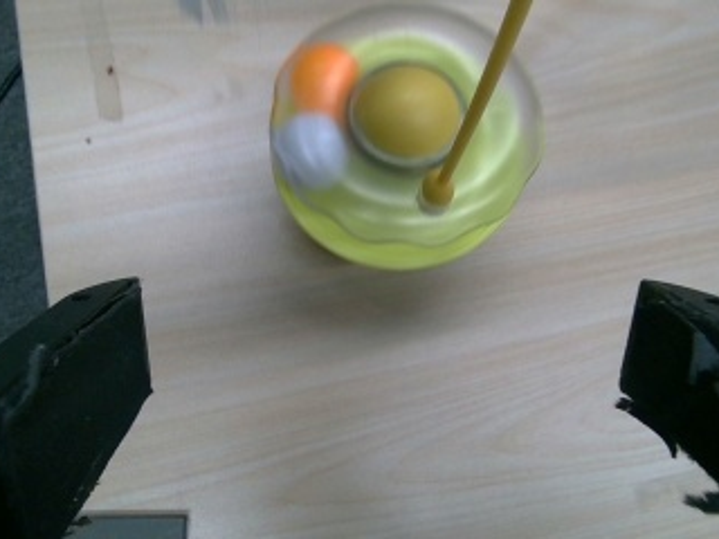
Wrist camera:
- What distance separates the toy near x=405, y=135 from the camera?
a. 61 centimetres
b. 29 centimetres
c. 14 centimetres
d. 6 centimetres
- c
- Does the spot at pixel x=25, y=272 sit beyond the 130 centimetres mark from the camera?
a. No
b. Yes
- a
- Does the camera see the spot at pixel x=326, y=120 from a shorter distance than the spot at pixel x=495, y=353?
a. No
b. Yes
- b
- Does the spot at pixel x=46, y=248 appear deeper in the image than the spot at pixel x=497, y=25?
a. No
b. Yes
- a
